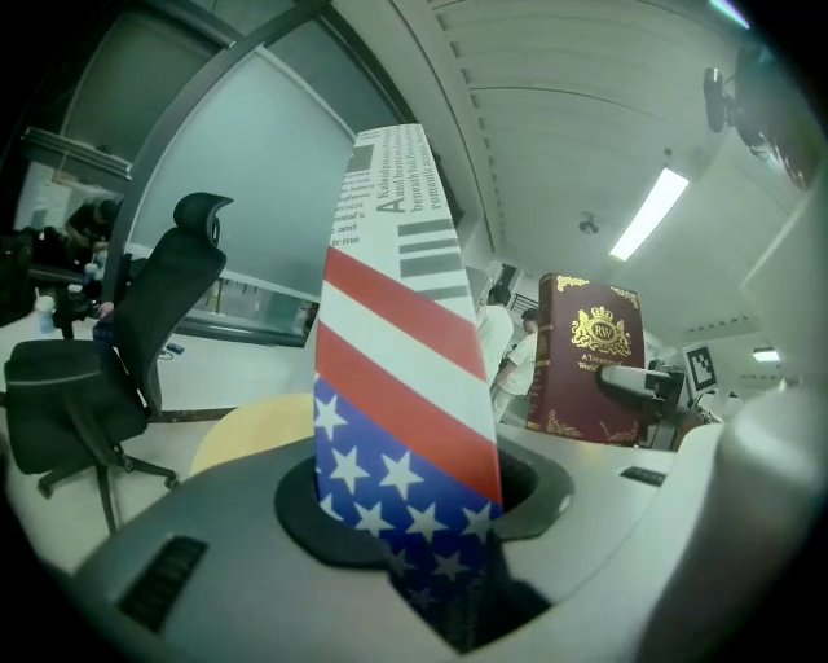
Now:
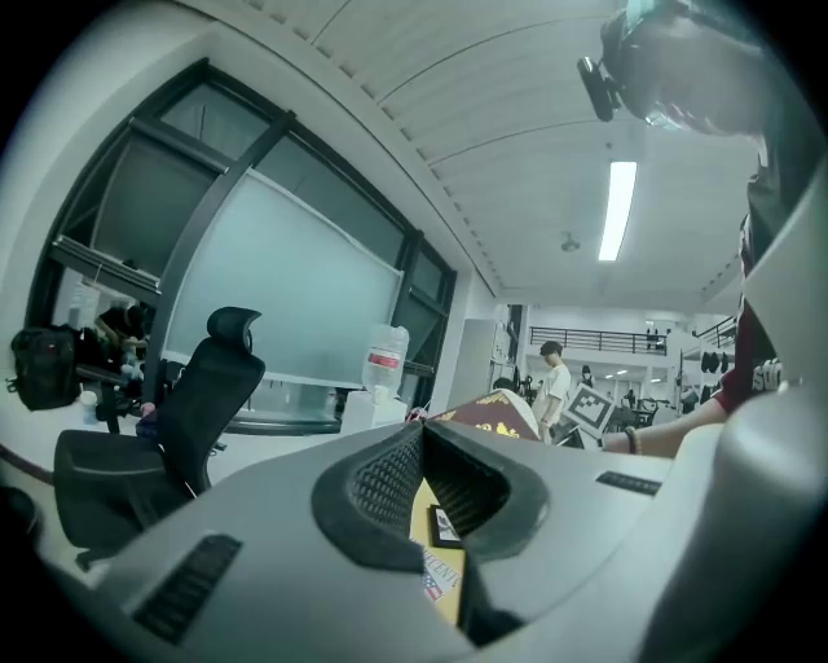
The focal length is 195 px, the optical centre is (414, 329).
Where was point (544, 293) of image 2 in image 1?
[540, 264]
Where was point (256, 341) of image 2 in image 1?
[225, 235]
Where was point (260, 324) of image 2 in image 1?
[237, 220]
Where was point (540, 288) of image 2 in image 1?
[541, 258]
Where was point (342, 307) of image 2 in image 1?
[331, 217]
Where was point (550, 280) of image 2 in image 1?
[554, 254]
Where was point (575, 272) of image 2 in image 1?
[581, 256]
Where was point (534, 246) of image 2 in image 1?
[552, 215]
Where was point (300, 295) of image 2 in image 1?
[287, 194]
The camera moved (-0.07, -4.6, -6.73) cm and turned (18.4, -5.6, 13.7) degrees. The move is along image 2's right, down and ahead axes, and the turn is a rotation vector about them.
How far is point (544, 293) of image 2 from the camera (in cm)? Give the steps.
Match in image 1: (540, 264)
Lens distortion: too large to triangulate
Estimated depth ≈ 301.7 cm
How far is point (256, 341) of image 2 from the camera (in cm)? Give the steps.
Match in image 1: (225, 235)
Lens distortion: too large to triangulate
Estimated depth ≈ 103.0 cm
